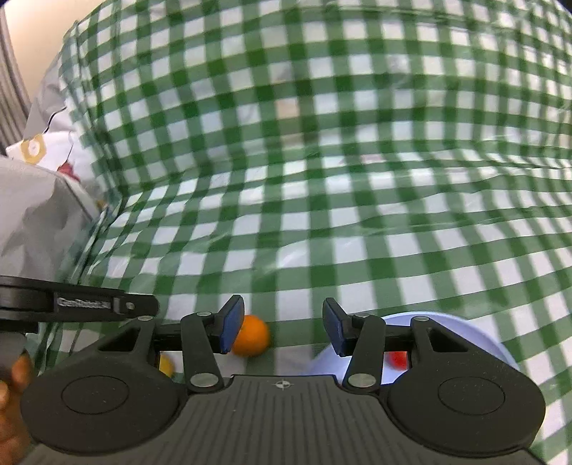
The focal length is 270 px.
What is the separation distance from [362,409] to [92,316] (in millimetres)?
138

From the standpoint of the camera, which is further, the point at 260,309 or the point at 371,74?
the point at 371,74

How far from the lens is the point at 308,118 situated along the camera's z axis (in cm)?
38.9

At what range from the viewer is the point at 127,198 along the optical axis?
0.46 m

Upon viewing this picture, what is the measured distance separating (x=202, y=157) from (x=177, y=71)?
15.8 centimetres

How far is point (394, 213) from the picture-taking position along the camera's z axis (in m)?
0.31

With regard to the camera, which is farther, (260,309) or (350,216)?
(350,216)

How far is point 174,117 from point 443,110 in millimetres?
454

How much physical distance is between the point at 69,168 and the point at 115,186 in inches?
3.86

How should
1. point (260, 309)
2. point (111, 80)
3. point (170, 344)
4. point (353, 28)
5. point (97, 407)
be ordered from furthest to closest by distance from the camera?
point (111, 80) > point (353, 28) > point (260, 309) > point (170, 344) > point (97, 407)

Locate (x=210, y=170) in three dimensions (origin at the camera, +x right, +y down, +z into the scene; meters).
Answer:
(-0.128, -0.121, 0.444)

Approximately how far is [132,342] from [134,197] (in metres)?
0.47

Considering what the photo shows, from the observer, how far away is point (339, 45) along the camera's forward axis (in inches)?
12.44

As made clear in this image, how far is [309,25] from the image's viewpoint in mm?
296

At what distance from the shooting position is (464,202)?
0.974 feet

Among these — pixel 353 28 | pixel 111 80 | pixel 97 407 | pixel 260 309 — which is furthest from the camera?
pixel 111 80

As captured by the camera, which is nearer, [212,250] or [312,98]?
[212,250]

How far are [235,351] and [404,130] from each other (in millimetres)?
408

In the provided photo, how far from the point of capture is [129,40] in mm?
304

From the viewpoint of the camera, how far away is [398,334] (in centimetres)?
8.7

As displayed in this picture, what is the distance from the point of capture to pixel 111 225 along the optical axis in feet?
1.32

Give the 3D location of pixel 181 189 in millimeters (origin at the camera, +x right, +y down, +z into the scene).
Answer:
(-178, -89, 439)

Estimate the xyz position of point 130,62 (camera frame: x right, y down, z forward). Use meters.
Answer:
(-0.262, -0.302, 0.324)
